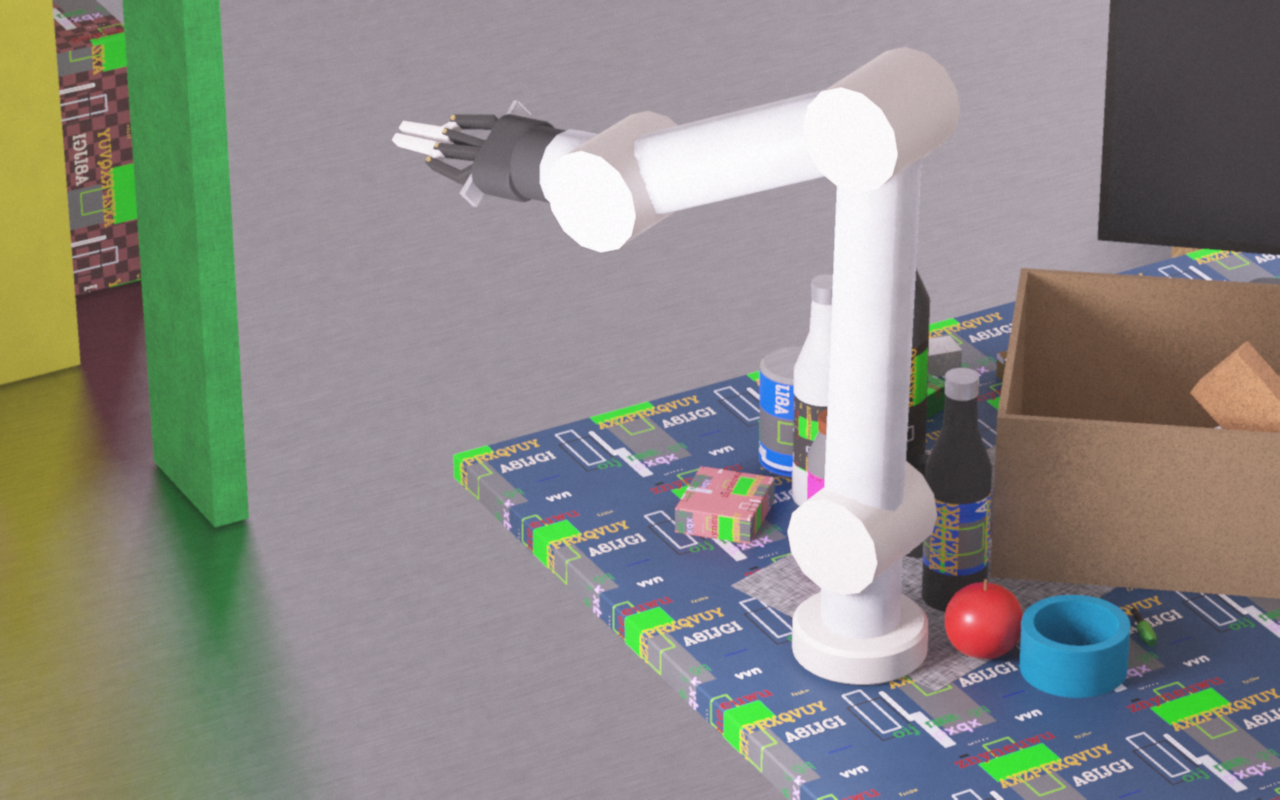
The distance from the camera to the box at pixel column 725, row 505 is 403cm.
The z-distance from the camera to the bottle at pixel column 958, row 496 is 385cm.
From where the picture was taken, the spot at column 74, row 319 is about 593cm away.
